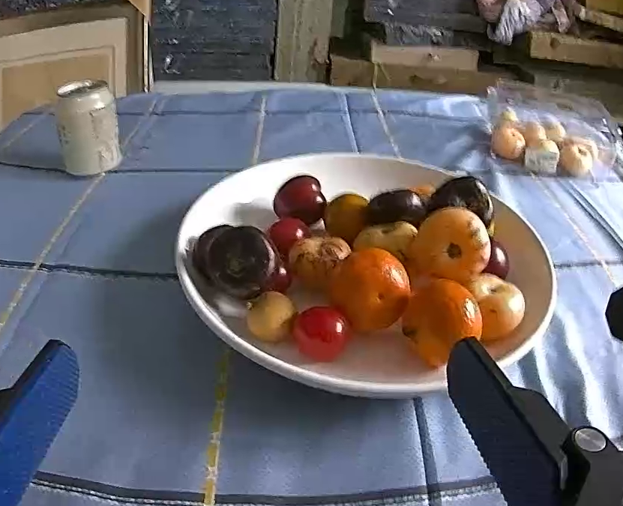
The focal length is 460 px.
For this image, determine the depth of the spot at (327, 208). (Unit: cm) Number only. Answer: 33.9
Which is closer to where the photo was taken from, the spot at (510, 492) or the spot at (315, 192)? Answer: spot at (510, 492)
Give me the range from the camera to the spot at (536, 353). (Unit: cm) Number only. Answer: 27.1
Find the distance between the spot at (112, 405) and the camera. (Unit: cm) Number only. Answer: 22.8
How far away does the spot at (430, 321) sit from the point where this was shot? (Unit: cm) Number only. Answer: 23.0
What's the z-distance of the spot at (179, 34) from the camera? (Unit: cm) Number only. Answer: 125.8
